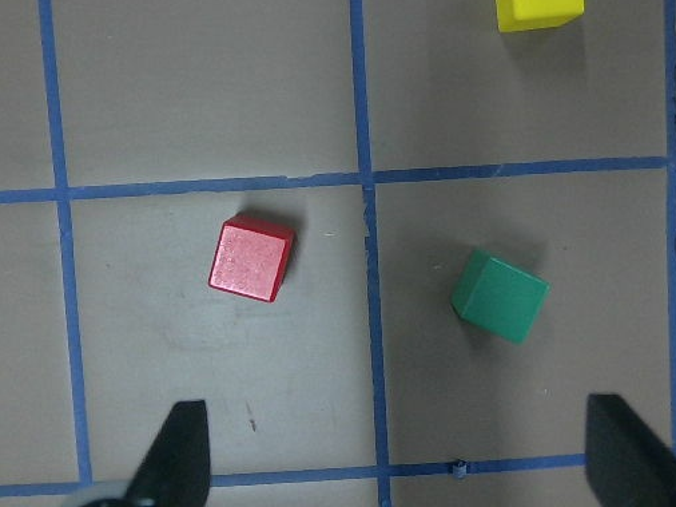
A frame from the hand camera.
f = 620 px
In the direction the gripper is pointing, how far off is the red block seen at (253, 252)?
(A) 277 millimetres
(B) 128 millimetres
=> (A)
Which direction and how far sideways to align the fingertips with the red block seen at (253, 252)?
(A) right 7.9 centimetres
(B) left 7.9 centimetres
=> (B)
